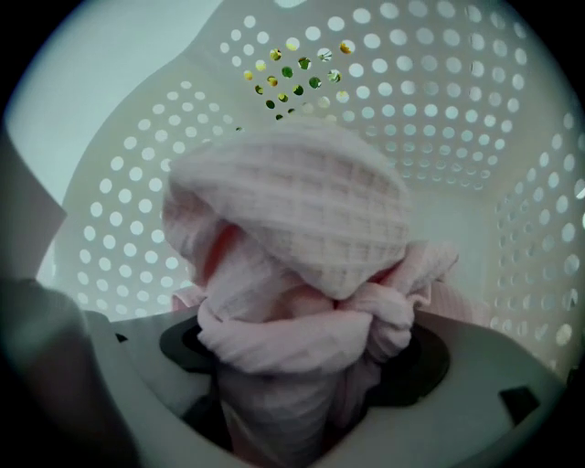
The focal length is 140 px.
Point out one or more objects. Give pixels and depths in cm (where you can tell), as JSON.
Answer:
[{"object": "basket wall", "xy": [474, 110]}, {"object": "pink cloth", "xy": [293, 211], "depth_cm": 5.4}]

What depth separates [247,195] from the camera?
52 mm

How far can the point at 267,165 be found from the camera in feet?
0.174

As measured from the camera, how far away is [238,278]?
0.059 m
